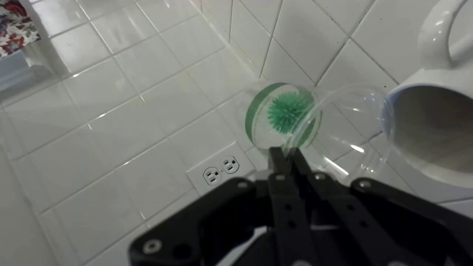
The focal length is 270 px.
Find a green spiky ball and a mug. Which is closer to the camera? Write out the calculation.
Green spiky ball: at (288, 108), depth ≈ 19.2 cm
Mug: at (431, 99), depth ≈ 22.9 cm
Comparison: 19.2 < 22.9
Closer: green spiky ball
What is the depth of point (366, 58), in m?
0.323
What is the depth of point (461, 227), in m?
0.093
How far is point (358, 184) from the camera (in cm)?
11.9
